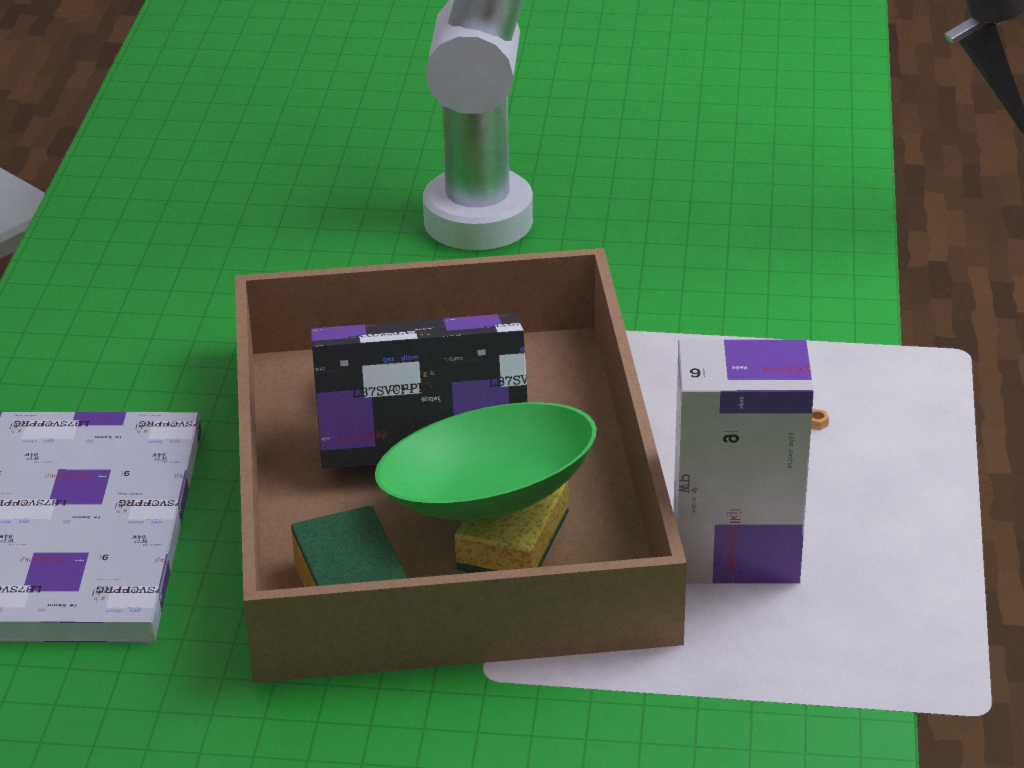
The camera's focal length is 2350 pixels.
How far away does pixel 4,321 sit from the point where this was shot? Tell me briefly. 1.98 meters from the camera.
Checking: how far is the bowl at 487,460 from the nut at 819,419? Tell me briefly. Around 0.27 meters, point to point.
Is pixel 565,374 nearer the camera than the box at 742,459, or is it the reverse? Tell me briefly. The closer one is the box at 742,459.
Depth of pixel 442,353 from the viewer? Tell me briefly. That's 1.76 meters.
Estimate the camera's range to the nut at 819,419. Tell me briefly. Maybe 1.84 meters.
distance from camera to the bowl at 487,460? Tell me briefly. About 1.75 meters from the camera.
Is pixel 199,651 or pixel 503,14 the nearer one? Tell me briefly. Going with pixel 199,651.
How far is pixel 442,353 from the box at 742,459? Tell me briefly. Close to 0.26 meters.
